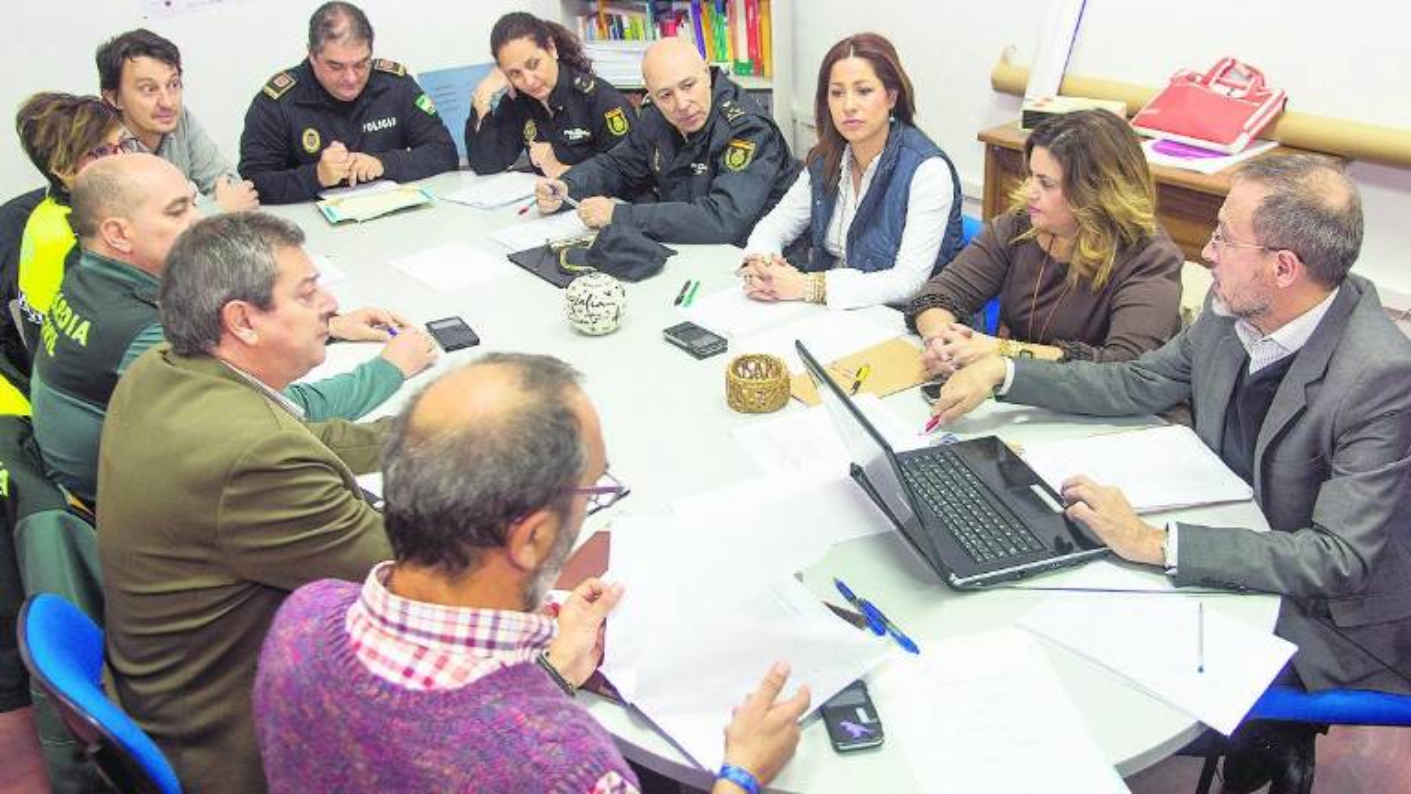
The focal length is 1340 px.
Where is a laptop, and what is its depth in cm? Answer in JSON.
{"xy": [959, 500], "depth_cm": 173.0}
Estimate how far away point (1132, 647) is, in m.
1.499
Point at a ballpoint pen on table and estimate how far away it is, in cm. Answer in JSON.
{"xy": [877, 618], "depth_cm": 154.2}
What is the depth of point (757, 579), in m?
1.540
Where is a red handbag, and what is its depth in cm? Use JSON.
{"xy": [1213, 107], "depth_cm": 299.3}
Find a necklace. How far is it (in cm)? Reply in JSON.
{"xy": [1035, 296], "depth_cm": 234.0}
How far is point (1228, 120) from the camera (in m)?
2.961
